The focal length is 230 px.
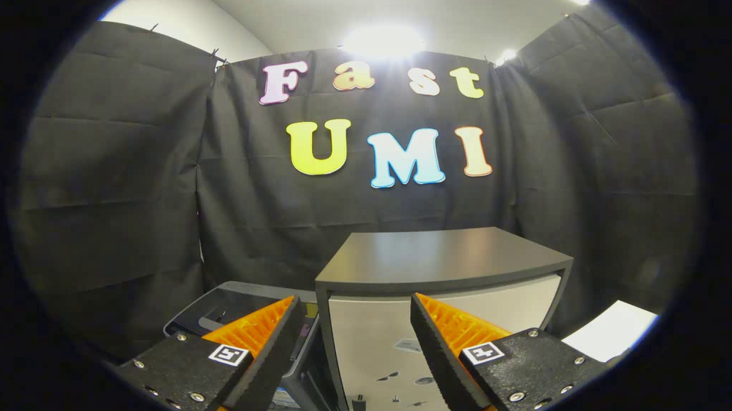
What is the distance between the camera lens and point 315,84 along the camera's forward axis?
1085mm

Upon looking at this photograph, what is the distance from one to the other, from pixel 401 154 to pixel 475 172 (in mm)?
377

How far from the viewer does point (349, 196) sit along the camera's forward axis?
1089 millimetres

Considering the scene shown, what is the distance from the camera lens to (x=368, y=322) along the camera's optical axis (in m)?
0.286

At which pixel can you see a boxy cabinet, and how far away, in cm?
[374, 339], 29.0 cm

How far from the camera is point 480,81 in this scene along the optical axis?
3.448 feet

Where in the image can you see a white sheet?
(615, 331)

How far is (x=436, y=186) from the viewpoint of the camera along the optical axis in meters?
1.048

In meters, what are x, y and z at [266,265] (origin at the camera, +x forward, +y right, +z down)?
(1.025, -0.483, 0.335)

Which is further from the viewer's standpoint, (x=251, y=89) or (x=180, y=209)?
(x=251, y=89)

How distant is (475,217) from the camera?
3.371 feet

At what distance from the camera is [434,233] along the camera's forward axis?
0.523 m

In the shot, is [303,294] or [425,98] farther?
[425,98]

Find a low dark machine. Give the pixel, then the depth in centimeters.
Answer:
(227, 305), 55.2 centimeters

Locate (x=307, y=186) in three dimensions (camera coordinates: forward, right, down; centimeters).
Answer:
(108.8, -28.1, -10.5)

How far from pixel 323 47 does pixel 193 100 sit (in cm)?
209.9

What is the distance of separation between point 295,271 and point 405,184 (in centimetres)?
70.6

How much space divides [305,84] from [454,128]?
32.71 inches

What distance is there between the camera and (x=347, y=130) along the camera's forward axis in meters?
1.097

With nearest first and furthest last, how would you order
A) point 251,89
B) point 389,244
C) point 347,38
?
point 389,244 < point 251,89 < point 347,38
